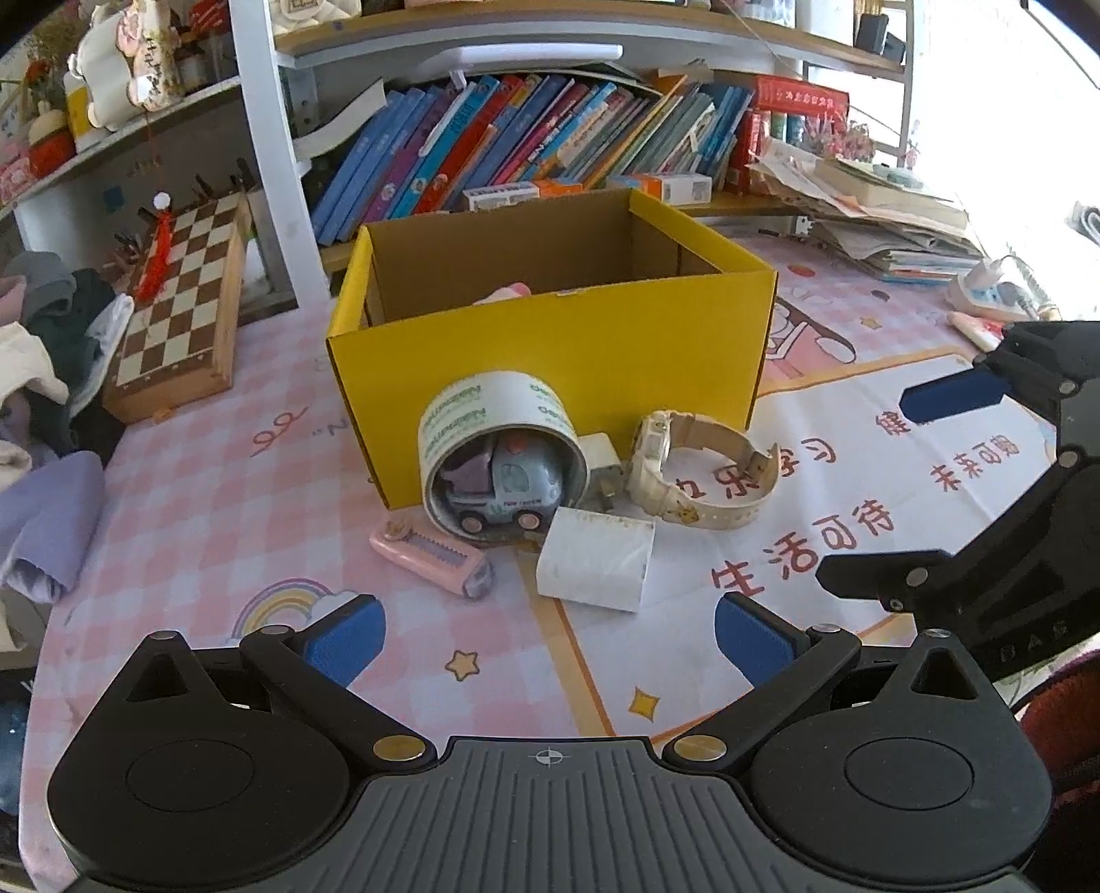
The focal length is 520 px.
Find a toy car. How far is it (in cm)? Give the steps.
Position in the image: (509, 481)
Edges: (444, 496), (562, 473)
Apparent span = √((562 - 444)² + (496 - 473)²) = 120 px
Real span ≈ 6.1 cm
Distance from the camera = focal length × real span / apparent span = 520 × 6.1 / 120 = 26.4 cm
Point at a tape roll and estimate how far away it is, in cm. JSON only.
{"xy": [517, 407], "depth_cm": 23.0}
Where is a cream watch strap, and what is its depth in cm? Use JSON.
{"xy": [666, 429], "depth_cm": 26.8}
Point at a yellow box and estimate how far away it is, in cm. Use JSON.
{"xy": [647, 311], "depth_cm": 24.8}
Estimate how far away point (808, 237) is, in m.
0.638
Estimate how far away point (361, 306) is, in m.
0.283
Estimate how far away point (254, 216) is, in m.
0.506
